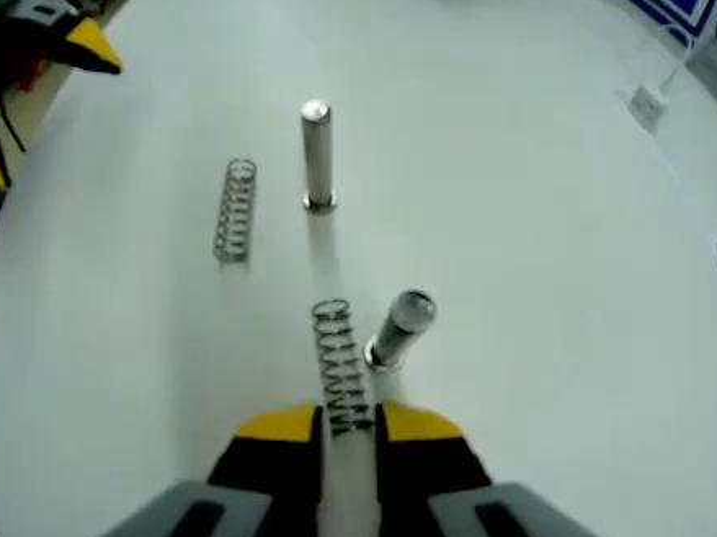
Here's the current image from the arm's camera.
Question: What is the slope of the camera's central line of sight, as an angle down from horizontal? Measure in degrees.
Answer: ~64°

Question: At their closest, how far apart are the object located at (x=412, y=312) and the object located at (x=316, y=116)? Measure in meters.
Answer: ~0.064 m

